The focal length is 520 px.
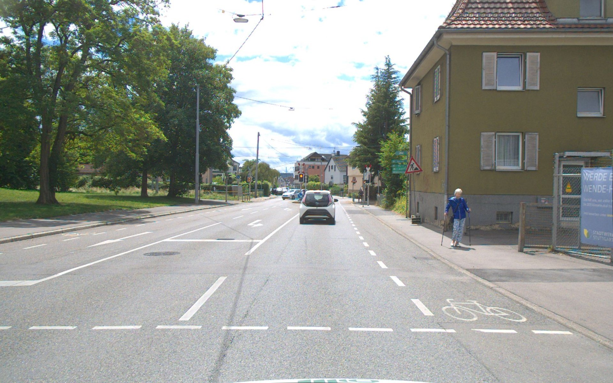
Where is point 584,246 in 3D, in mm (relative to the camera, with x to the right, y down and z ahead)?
(7314, 1488, 13810)

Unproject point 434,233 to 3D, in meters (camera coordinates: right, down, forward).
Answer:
(4.34, 1.52, 18.21)

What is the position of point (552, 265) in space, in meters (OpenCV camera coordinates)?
(5.05, 1.55, 10.80)

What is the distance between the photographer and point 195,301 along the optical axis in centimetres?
707

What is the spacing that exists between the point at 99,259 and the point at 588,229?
36.1 ft

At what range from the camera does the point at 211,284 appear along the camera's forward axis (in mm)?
8325

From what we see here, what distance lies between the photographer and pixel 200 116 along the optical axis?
47566mm

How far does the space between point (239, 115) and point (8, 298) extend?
4814cm

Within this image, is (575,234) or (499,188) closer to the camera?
(575,234)

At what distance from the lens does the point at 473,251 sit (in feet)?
43.5

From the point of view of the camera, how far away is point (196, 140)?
46.9 metres

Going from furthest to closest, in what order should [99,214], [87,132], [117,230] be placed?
[87,132], [99,214], [117,230]

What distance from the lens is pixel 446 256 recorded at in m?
12.4

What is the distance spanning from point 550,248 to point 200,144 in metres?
38.1

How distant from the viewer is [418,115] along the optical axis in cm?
2546

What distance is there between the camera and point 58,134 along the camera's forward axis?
2978 cm

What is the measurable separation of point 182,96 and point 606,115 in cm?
3769

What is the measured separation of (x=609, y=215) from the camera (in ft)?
36.1

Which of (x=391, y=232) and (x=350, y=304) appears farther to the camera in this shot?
(x=391, y=232)

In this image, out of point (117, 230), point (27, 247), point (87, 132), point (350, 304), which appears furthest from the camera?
point (87, 132)

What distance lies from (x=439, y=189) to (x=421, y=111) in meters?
5.44

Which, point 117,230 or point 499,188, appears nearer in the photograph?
point 499,188

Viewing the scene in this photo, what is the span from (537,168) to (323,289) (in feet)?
43.9
